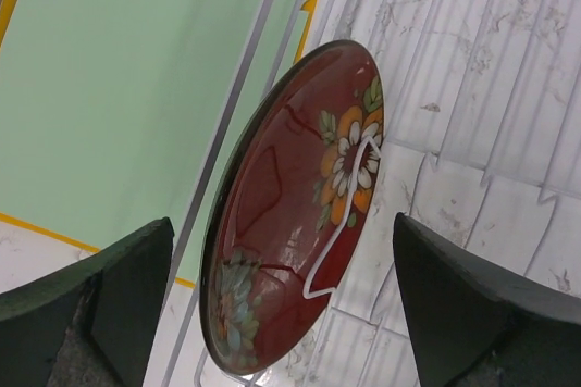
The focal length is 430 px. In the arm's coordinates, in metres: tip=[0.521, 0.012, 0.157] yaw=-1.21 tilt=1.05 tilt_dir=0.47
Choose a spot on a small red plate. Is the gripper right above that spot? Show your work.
Small red plate: at (296, 208)
Going straight down, the gripper lands at: (307, 233)
Offset right in the image ≈ -0.003 m
Offset up in the image ≈ 0.012 m
Image right, in the arm's axes = (cos(yaw), sin(yaw)) = (cos(-1.21), sin(-1.21)) = (0.353, -0.936)
Image up, in the arm's axes = (-sin(yaw), cos(yaw)) = (0.936, 0.353)
Move = offset right · image right + offset up · image up = -0.003 · (0.353, -0.936) + 0.012 · (0.936, 0.353) = (0.010, 0.007) m
Goal = tip + move = (0.521, 0.012) + (0.010, 0.007) = (0.531, 0.019) m
Length of the move = √(0.010² + 0.007²) = 0.012 m
Lined up (within 0.02 m)? 0.012 < 0.02, so yes
